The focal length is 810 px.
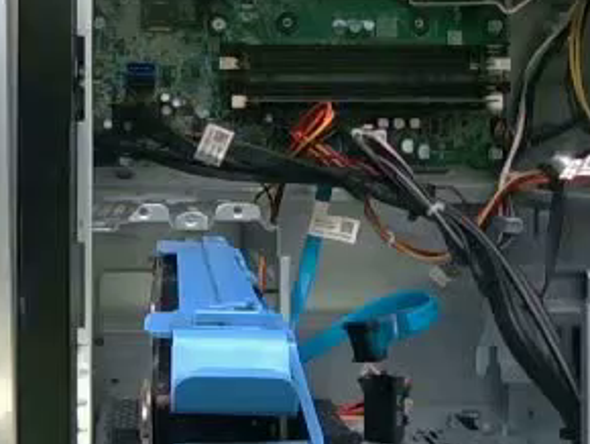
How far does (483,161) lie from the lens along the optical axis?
18.85 inches

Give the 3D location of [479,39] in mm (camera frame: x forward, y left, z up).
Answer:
(469, -103, 103)

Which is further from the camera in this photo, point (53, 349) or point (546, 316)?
point (546, 316)

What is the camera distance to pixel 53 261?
0.940 feet

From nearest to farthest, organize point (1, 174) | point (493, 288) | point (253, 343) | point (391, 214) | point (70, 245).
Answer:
point (253, 343), point (70, 245), point (493, 288), point (1, 174), point (391, 214)

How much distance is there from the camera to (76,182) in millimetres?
290

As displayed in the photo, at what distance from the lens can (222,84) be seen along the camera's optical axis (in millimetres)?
439

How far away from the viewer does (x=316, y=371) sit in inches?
19.27

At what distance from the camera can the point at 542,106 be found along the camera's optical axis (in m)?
0.489

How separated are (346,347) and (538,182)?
0.465ft

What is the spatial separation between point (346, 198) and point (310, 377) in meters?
0.108

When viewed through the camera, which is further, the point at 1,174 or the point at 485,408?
the point at 485,408

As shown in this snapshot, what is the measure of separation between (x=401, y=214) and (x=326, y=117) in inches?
4.34

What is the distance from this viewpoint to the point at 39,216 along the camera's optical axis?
28.4cm

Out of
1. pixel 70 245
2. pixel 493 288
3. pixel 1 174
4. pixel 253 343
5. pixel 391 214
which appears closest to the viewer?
pixel 253 343

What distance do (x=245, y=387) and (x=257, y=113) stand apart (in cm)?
33.7

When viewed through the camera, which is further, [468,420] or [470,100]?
[468,420]

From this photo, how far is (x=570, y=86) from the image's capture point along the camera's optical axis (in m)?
0.463

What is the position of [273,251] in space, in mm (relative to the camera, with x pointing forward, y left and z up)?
(328, 9, -11)

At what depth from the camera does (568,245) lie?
42.0 centimetres

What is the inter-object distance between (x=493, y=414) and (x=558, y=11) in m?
0.236

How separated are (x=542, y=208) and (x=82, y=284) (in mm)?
248

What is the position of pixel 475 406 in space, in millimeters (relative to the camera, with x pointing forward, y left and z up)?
(505, -102, -105)
